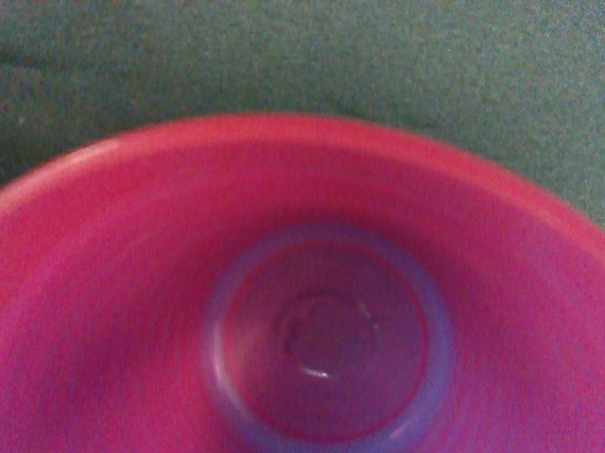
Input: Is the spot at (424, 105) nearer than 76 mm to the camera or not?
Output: No
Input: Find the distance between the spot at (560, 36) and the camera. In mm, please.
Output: 146 mm
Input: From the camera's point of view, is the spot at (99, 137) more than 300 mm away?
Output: No
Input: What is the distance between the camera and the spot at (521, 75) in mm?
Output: 146 mm
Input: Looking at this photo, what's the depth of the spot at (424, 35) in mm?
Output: 147 mm
